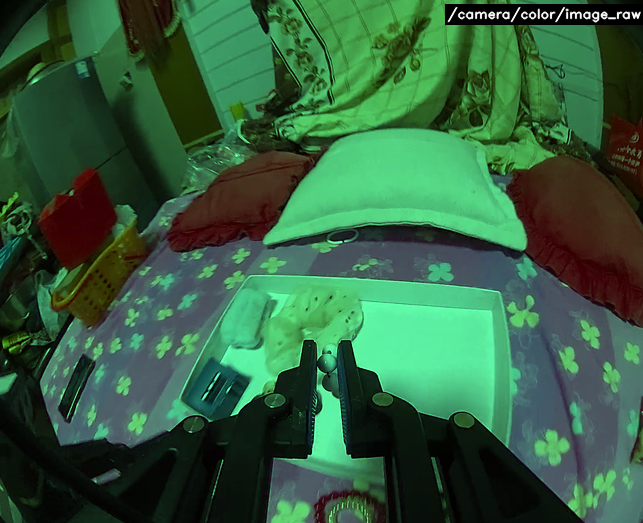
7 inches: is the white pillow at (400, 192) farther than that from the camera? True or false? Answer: True.
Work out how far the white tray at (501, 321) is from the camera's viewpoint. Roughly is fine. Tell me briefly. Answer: Approximately 9 inches.
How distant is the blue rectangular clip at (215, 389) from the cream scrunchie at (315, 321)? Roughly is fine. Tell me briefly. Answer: Close to 6 inches.
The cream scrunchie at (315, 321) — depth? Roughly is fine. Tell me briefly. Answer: About 11 inches from the camera.
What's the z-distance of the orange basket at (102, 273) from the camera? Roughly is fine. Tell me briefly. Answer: Roughly 18 inches from the viewpoint.
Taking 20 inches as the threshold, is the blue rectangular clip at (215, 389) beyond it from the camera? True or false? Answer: False.
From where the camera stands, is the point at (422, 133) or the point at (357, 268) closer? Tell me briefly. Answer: The point at (357, 268), by the look of it.
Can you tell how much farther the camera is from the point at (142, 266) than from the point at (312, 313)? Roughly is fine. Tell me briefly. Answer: About 10 inches further away.
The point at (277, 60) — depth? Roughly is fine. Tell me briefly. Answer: The camera is 28 inches from the point at (277, 60).
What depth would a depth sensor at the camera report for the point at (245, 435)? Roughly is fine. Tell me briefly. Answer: Roughly 2 inches.
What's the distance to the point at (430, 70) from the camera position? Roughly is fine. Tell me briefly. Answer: Roughly 22 inches from the viewpoint.
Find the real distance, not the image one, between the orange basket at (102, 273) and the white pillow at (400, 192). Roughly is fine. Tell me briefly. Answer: I get 25 inches.
